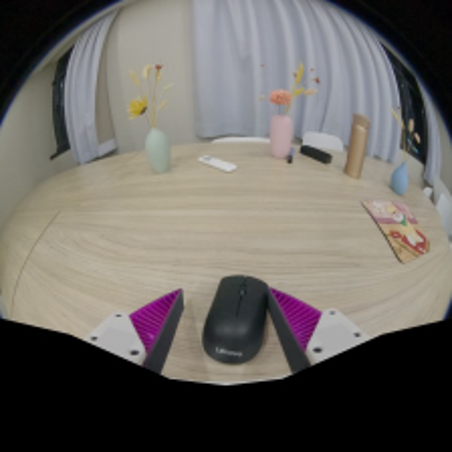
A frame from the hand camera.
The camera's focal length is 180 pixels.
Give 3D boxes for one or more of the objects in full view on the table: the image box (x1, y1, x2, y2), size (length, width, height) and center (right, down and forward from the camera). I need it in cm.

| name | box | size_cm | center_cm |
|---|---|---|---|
| black computer mouse | [202, 276, 268, 363] | [9.8, 5.7, 3.4] | [1.2, 9.5, 16.3] |

